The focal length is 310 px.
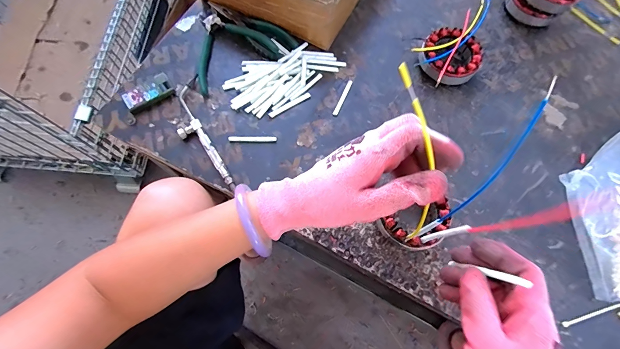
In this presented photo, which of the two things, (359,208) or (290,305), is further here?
(290,305)

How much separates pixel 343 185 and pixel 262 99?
255 mm

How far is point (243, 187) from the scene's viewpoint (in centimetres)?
28.7

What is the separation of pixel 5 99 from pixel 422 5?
0.754 m

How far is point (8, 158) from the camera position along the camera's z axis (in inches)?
35.20

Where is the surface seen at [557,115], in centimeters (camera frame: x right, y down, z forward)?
(36.2, -8.6, 46.0)

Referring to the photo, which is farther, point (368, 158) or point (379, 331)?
point (379, 331)

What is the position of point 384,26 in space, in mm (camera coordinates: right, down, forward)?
(120, -238, 507)

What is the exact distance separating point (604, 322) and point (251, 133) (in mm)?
484

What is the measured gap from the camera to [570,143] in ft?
1.462

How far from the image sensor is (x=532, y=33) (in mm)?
515

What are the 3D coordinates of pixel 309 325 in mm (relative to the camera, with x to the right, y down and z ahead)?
(-1, 415, 865)

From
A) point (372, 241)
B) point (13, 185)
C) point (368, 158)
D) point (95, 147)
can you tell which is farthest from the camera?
point (13, 185)

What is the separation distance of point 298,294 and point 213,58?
67.3cm

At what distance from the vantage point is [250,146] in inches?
17.09

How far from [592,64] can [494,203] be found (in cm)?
29.7

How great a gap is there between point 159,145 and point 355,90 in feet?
0.937

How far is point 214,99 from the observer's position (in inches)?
17.80

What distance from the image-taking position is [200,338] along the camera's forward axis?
14.59 inches

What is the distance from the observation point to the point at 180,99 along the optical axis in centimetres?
44.2

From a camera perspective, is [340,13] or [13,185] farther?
[13,185]

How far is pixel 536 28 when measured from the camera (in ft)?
1.693

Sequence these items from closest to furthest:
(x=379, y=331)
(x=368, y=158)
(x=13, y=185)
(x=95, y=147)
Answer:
(x=368, y=158), (x=95, y=147), (x=379, y=331), (x=13, y=185)
